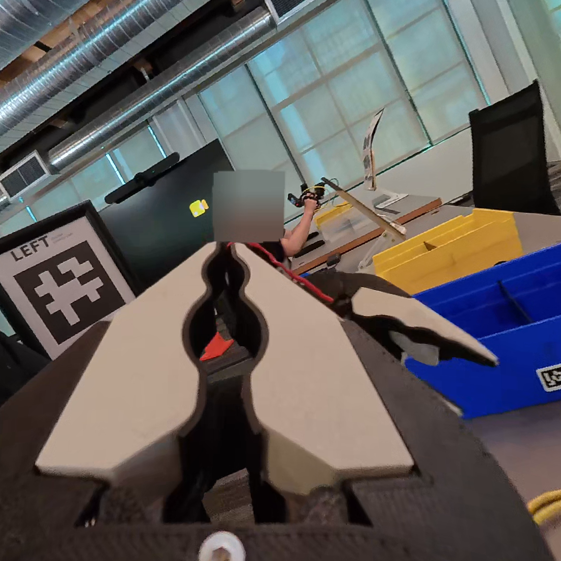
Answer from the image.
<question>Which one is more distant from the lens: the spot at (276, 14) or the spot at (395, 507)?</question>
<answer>The spot at (276, 14).</answer>
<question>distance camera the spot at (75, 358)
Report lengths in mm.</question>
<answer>Around 78 mm.</answer>
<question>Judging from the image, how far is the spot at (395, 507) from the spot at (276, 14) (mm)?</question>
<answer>Around 4857 mm.</answer>
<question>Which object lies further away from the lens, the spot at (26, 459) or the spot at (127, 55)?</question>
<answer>The spot at (127, 55).</answer>
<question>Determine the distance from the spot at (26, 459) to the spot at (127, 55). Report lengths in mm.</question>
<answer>Around 3888 mm.</answer>
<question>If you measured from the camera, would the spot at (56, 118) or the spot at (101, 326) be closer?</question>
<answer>The spot at (101, 326).</answer>
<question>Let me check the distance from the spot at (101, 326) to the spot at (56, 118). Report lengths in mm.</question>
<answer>Around 5282 mm.</answer>
